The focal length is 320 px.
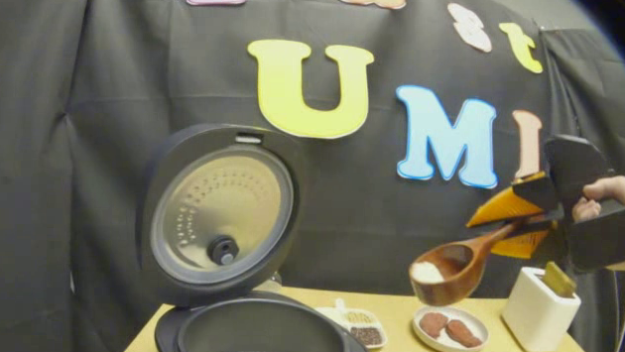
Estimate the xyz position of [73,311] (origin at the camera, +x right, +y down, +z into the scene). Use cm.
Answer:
(-72.2, 46.3, 68.4)

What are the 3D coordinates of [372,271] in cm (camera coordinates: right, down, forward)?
(19.9, 31.7, 93.5)

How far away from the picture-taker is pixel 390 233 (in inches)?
37.02

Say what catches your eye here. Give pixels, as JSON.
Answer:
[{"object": "wooden spoon", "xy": [457, 264]}]

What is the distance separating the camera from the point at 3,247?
1.516 ft

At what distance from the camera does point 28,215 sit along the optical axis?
55.4 centimetres

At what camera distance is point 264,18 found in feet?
2.899

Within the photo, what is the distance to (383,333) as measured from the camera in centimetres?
63.6

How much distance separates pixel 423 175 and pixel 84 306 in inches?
47.64

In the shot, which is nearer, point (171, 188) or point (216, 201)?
point (171, 188)

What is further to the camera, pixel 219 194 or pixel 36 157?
pixel 36 157

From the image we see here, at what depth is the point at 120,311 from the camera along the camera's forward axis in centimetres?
79.4

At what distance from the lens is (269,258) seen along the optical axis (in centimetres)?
47.6

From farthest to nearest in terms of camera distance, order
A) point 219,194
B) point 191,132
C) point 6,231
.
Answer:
point 6,231 > point 219,194 > point 191,132

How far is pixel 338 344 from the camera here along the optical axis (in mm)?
362

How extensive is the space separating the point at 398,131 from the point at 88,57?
38.57 inches

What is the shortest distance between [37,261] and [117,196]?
0.324 meters

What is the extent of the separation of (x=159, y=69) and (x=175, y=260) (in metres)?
0.725
